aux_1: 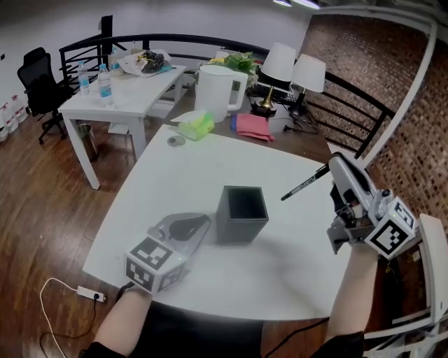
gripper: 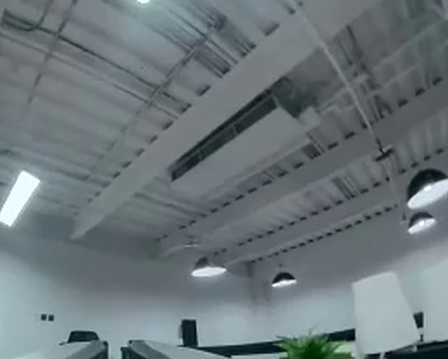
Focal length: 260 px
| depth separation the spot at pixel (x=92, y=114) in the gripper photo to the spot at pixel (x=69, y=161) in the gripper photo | 0.38 m. |
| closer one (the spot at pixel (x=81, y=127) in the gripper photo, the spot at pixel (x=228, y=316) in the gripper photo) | The spot at pixel (x=81, y=127) in the gripper photo. |
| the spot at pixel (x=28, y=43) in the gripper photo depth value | 1.52 m. |
